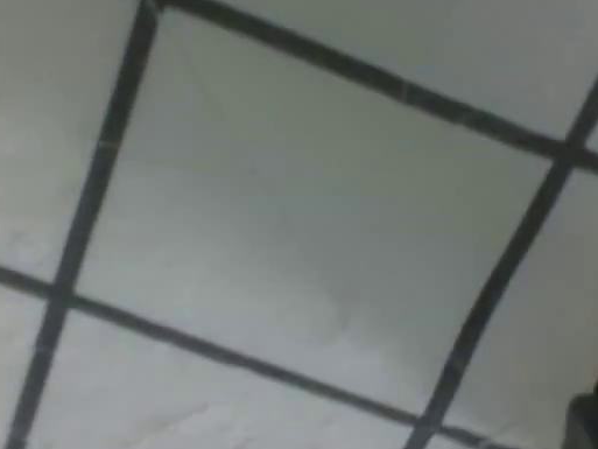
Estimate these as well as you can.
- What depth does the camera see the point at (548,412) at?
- It's 13.3 centimeters away.
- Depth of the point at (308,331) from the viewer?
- 12.9 centimeters from the camera.
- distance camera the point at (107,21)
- The depth is 11.3 centimeters.
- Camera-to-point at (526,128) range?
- It's 11.7 centimeters away.
